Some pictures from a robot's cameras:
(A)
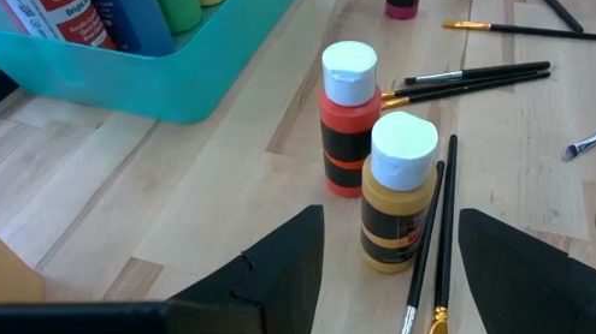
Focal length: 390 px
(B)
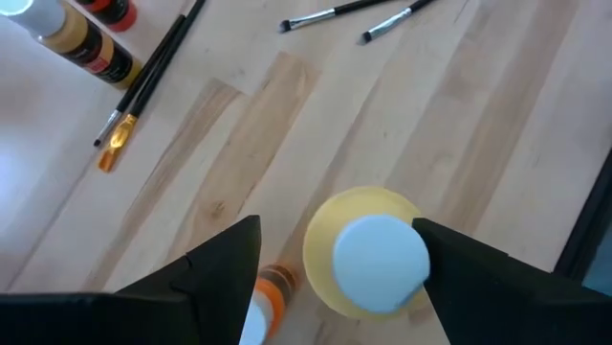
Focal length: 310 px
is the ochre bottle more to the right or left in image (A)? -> right
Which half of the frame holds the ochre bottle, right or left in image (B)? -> left
